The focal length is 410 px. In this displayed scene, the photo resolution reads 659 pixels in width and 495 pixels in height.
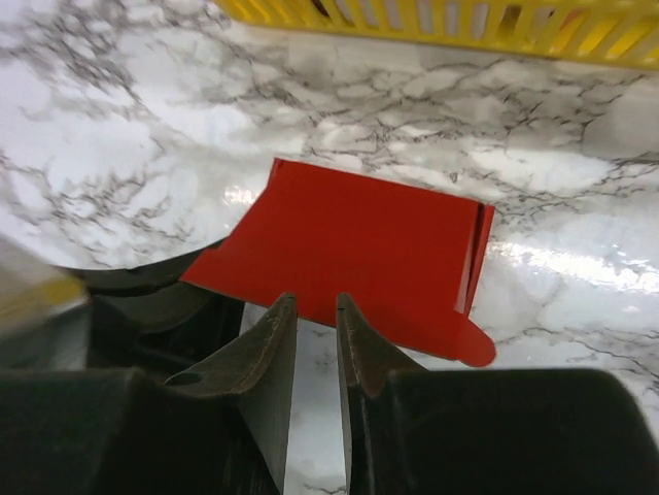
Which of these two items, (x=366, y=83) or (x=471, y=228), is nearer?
(x=471, y=228)

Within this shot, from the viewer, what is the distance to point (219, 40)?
29.3cm

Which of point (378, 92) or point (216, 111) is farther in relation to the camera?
point (216, 111)

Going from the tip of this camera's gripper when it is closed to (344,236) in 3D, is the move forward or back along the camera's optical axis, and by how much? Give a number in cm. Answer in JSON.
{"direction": "forward", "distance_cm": 6.3}

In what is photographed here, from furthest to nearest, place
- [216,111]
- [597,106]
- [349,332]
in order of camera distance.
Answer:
[216,111], [597,106], [349,332]

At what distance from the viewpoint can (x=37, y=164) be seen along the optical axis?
0.325 metres

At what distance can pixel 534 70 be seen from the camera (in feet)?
0.792

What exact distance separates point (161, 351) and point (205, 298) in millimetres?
35

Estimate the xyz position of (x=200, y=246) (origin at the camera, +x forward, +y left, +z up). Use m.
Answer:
(0.286, 0.093, 0.002)

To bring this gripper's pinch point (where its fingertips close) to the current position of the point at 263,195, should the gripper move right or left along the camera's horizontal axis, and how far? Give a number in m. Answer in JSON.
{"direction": "left", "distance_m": 0.035}

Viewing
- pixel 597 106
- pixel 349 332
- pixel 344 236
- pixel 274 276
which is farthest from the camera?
pixel 597 106

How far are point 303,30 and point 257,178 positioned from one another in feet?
0.353

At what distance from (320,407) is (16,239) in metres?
0.280

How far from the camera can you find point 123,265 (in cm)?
30.0

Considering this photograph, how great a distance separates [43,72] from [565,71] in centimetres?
39.0

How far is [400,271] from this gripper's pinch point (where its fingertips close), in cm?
6.0

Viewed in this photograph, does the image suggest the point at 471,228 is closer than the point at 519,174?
Yes

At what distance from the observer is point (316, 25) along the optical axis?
0.840 feet

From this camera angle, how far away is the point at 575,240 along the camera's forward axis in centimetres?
23.0

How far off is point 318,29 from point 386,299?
18.6 cm

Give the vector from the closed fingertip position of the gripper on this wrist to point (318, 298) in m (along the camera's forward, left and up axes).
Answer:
(0.031, 0.000, -0.002)

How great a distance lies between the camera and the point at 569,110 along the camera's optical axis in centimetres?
23.5

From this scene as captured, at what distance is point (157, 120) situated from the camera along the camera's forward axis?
11.86 inches

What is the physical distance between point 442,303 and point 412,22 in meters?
0.157

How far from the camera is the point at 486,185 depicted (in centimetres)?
24.4

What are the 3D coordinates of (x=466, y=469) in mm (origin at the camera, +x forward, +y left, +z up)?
(29, -10, -16)

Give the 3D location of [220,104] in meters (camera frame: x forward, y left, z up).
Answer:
(0.289, 0.080, 0.104)
